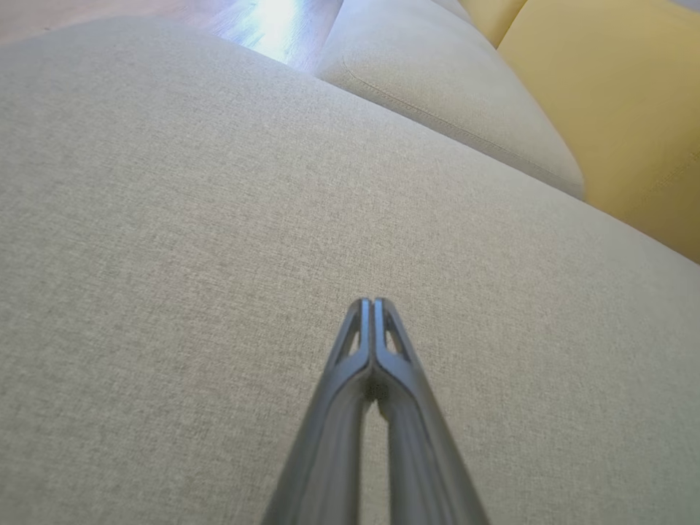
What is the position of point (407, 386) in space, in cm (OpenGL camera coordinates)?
(1.2, -2.5, -7.1)

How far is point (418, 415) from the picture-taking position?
2.54 inches

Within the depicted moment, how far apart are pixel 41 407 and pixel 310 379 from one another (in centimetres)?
10.1

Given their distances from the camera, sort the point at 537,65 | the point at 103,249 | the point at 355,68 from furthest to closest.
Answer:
the point at 537,65 → the point at 355,68 → the point at 103,249

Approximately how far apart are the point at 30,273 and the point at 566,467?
0.282m

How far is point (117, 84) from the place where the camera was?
0.264 m

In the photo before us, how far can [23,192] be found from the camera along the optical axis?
7.07 inches

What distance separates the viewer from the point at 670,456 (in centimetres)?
21.5

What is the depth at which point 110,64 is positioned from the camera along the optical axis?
0.921ft

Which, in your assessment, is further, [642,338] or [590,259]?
[590,259]

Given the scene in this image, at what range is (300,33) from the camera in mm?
1648

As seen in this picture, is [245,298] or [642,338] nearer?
[245,298]

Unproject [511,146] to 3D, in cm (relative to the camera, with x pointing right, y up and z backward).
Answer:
(28.9, 20.8, -62.9)

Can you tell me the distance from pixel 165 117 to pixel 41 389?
0.189m

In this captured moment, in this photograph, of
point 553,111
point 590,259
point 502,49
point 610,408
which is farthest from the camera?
point 502,49

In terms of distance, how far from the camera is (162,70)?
298 millimetres

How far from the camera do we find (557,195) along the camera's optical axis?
43.7 cm

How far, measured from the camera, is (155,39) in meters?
0.341

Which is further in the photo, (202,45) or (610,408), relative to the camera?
(202,45)

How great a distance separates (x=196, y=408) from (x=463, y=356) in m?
0.141

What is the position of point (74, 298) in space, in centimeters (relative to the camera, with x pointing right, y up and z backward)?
(-11.8, -1.6, -15.6)

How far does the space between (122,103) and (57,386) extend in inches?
7.77

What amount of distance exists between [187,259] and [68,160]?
9.2cm
